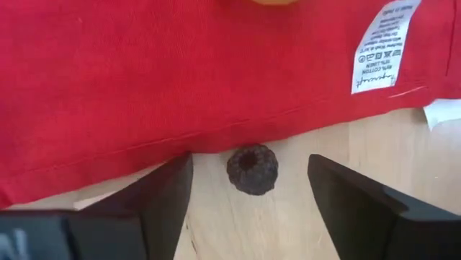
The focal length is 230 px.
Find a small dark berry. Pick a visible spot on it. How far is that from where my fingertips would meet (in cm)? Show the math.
Where the fingertips would meet: pixel (252, 169), depth: about 10.9 cm
Small dark berry: pixel (251, 169), depth: about 10.1 cm
Forward = object depth - fingertip depth = 10.1 - 10.9 = -0.8 cm
Right of the fingertips: about -0.1 cm
Down from the fingertips: about -0.2 cm
Distance = sqrt(forward^2 + right^2 + down^2) = sqrt((-0.8)^2 + (-0.1)^2 + (-0.2)^2) = 0.8 cm
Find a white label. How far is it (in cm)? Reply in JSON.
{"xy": [382, 43], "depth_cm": 10.7}
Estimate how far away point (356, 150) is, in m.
0.129
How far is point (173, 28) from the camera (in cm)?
9.1
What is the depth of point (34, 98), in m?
0.087
